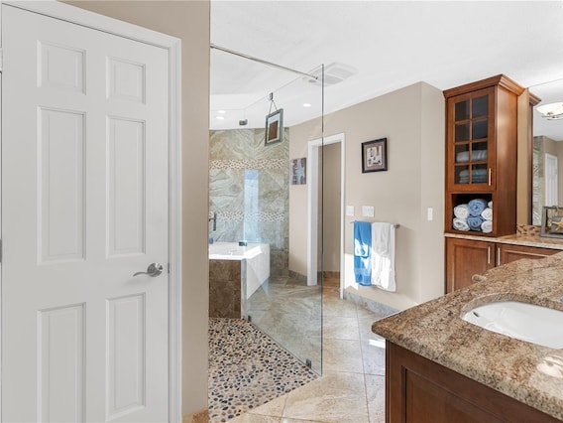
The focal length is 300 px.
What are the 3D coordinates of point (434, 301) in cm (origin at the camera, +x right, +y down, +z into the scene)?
(51, 30, 98)

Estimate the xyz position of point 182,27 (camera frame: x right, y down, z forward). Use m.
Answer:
(-0.51, -0.95, 1.59)

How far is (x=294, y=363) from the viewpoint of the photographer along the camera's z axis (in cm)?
223

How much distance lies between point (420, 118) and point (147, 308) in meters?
2.69

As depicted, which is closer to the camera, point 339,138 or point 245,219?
point 245,219

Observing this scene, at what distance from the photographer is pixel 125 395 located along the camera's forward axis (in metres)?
1.48

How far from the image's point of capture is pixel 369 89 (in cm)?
300

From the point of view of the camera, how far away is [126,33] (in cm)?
144

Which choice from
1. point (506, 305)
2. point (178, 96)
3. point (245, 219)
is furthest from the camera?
point (245, 219)

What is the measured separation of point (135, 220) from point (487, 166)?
2956mm

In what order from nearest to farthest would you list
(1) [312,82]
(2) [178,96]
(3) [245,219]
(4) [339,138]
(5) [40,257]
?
(5) [40,257], (2) [178,96], (1) [312,82], (3) [245,219], (4) [339,138]

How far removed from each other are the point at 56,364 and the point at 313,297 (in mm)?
1907

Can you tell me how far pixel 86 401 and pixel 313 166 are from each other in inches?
105

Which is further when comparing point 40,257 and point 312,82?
point 312,82

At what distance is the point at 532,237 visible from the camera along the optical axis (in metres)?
2.64

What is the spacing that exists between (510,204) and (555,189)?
37cm

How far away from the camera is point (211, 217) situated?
3.14 metres

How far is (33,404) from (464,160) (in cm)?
352

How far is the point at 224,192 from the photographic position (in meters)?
3.01

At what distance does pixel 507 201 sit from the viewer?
2.77 m

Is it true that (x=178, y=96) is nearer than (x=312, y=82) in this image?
Yes

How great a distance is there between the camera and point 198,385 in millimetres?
1663

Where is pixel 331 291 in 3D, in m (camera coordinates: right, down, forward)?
(0.66, 1.04, 3.91)
